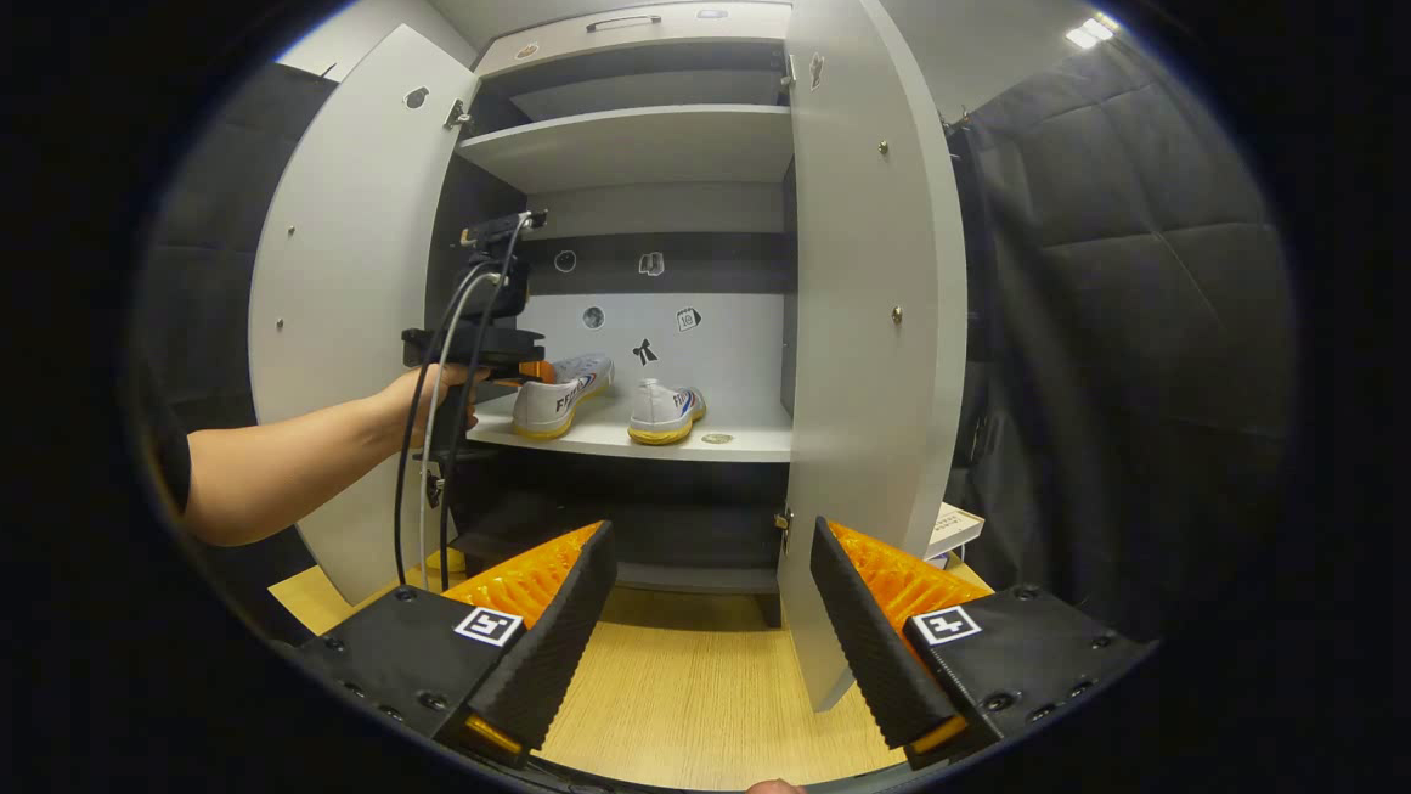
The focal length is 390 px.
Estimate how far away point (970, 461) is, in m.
0.929
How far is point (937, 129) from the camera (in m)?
0.116
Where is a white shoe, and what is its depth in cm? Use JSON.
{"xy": [666, 407], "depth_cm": 42.4}
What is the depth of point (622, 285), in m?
0.673
